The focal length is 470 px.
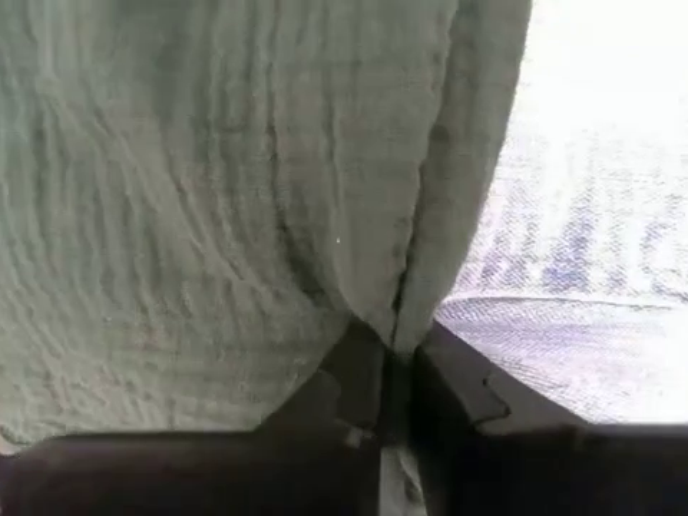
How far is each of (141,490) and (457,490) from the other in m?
0.05

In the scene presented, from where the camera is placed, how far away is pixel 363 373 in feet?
0.24

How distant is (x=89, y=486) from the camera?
3.5cm

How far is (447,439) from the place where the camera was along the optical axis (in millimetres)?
68

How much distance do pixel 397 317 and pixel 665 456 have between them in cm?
6.0

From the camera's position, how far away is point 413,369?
83mm

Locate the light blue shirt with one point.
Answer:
(628,258)

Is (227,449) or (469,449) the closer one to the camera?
(227,449)

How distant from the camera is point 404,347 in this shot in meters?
0.09

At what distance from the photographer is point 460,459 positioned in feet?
0.21

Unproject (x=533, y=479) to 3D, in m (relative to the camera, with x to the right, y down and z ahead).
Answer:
(0.018, 0.021, 0.044)

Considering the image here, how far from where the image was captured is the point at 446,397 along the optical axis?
0.07 meters

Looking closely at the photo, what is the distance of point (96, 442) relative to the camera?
0.04m

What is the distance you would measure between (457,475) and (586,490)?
0.03 m

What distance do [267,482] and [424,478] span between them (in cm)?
5.5

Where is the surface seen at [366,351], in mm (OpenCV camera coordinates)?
(4, 16, 81)
